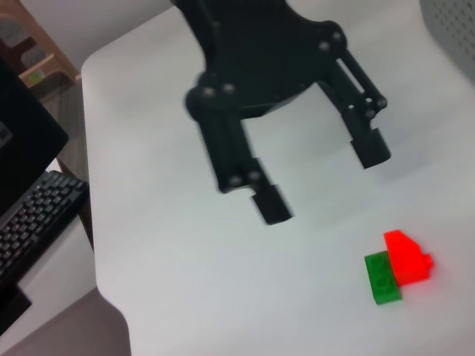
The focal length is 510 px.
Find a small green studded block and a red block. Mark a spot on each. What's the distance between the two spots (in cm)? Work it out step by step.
Small green studded block: at (385, 291), depth ≈ 30.4 cm
Red block: at (412, 265), depth ≈ 30.3 cm
Offset across the image ≈ 2.1 cm
Depth offset = 30.4 - 30.3 = 0.1 cm
Total distance = √(offset across the image² + depth offset²) = √(2.1² + 0.1²) = 2.1 cm
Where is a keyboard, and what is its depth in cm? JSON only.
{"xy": [47, 207], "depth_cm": 81.6}
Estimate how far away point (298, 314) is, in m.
0.33
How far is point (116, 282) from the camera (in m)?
0.41
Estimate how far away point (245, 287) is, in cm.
35.8
